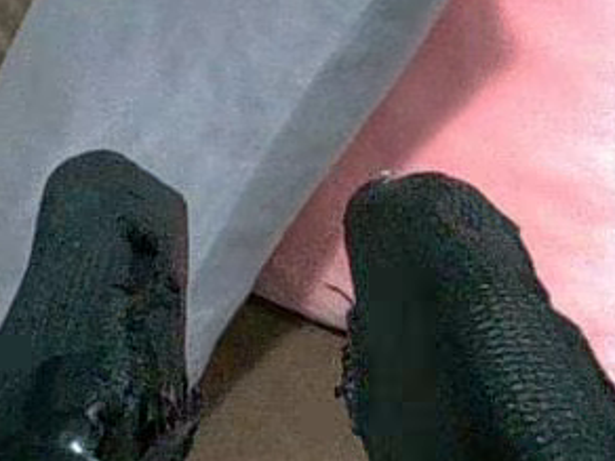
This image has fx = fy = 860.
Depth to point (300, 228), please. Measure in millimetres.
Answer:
Roughly 494 millimetres.
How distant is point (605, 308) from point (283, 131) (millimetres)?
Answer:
Roughly 194 millimetres.
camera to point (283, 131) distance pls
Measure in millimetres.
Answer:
Roughly 374 millimetres.
